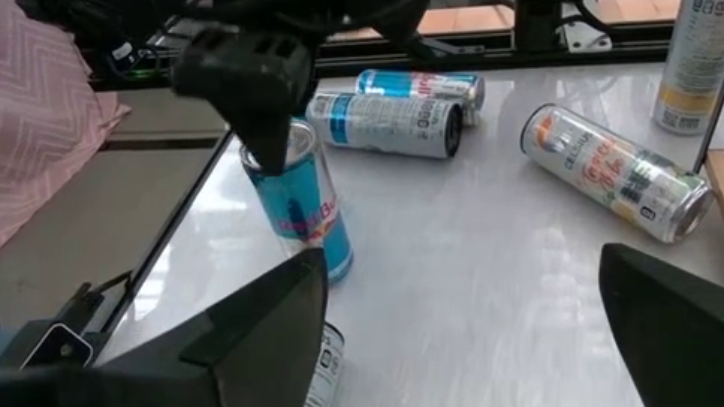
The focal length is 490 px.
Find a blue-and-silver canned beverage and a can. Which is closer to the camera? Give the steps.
Blue-and-silver canned beverage: pixel (296, 193), depth ~ 32.5 cm
Can: pixel (660, 196), depth ~ 35.8 cm
Comparison: 32.5 < 35.8
Closer: blue-and-silver canned beverage
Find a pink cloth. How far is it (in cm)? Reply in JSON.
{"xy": [27, 121], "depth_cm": 186.5}
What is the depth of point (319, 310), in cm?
9.8
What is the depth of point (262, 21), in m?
0.228
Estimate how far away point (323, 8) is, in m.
0.253
